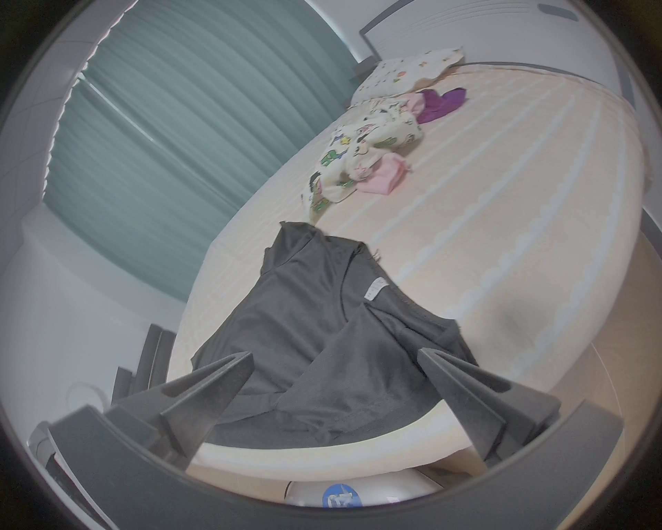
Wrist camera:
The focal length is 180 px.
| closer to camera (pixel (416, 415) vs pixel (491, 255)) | pixel (416, 415) |
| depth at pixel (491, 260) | 14.6 centimeters |
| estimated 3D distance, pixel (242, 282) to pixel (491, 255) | 54.6 centimeters |
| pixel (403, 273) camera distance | 20.8 centimeters |
